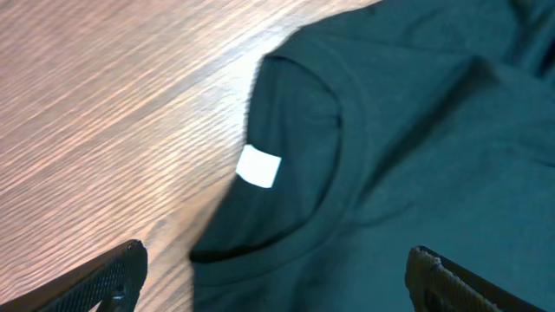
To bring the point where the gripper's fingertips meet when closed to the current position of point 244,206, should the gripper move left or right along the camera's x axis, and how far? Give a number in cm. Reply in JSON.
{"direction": "left", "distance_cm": 2.8}

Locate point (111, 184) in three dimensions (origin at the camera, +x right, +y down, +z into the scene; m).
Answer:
(-0.144, 0.023, 0.242)

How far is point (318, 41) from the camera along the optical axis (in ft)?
0.799

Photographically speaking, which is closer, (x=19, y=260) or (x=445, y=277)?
(x=445, y=277)

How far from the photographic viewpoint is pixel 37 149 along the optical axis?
0.243 metres

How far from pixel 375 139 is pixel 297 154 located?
68mm

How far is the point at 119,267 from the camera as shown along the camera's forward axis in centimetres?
8.0

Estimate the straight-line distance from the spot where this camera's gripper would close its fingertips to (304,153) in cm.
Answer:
15.1

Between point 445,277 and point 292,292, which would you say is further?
point 292,292

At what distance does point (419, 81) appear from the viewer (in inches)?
9.55

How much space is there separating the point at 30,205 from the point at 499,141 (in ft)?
1.344

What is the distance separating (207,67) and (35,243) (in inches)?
8.38

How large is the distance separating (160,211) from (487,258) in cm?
28.4

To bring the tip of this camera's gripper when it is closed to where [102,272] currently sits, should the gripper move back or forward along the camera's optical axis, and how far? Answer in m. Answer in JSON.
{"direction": "back", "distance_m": 0.023}

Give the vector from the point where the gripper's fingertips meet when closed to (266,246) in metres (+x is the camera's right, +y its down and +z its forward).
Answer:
(-0.009, 0.042, 0.144)

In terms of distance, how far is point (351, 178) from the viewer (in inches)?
9.47

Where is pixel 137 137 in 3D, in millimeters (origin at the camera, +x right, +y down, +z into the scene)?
(-122, -17, 243)

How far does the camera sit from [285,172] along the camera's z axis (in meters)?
0.240

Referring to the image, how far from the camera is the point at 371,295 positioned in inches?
9.39

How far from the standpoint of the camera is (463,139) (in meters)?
0.241

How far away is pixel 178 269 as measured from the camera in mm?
240

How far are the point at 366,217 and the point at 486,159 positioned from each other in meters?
0.115

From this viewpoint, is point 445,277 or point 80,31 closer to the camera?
point 445,277

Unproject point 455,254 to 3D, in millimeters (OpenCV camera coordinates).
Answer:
(152, 84, 239)

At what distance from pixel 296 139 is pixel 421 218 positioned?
0.416 ft
